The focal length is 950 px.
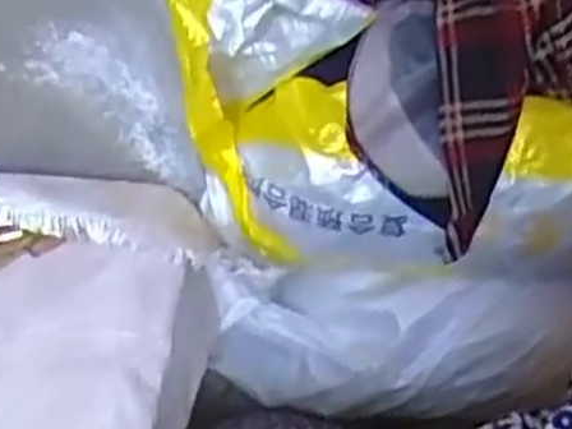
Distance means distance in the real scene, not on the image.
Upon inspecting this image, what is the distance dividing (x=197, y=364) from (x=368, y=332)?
0.446 ft

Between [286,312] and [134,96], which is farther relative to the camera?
[286,312]

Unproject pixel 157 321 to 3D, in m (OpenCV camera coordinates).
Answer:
(-0.068, 0.056, 0.514)

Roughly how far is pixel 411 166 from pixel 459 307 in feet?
0.43

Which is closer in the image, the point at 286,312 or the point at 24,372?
the point at 24,372

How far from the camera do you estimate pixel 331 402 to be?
664mm

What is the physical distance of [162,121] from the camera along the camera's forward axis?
586 millimetres

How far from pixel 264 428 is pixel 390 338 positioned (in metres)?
0.19

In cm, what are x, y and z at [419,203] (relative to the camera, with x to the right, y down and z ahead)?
(7.7, -0.6, 54.8)

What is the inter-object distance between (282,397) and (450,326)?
5.05 inches

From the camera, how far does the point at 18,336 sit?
1.659ft

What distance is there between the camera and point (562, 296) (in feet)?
1.98

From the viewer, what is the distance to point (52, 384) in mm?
478

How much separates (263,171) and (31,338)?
0.570ft

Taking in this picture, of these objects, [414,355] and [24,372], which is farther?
[414,355]

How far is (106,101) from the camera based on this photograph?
57.4 centimetres

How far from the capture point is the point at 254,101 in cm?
58.4

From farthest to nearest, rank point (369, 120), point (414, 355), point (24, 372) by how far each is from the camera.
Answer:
1. point (414, 355)
2. point (369, 120)
3. point (24, 372)

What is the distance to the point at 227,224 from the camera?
2.061 feet

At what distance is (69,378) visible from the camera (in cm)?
47.8

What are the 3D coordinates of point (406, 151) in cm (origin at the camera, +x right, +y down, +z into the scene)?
(6.9, -3.6, 54.4)

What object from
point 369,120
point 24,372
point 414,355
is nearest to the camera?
point 24,372

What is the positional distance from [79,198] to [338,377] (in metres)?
0.22
